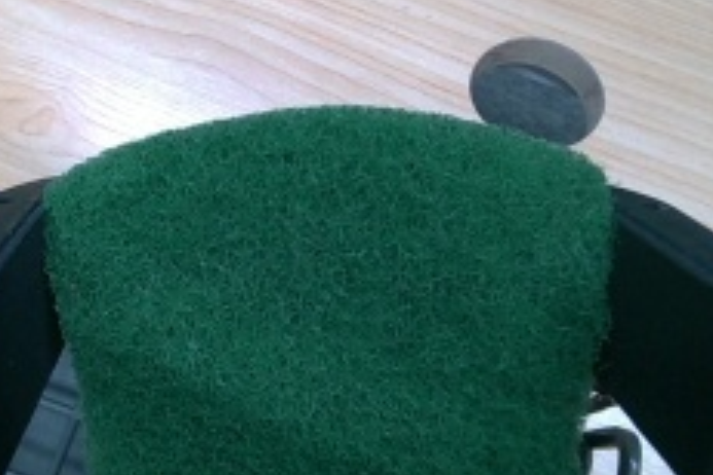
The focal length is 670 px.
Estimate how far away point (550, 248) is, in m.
0.08
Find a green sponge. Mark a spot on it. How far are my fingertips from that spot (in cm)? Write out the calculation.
Where the fingertips would meet: pixel (314, 236), depth ≈ 11.2 cm
Green sponge: pixel (328, 266), depth ≈ 8.0 cm
Ahead = object depth - fingertip depth = 8.0 - 11.2 = -3.2 cm
Right of the fingertips ≈ -0.1 cm
Down from the fingertips ≈ 0.2 cm
Total distance = √(ahead² + right² + down²) = √((-3.2)² + (-0.1)² + 0.2²) = 3.2 cm
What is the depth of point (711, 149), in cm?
24.5
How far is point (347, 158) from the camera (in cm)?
8.0
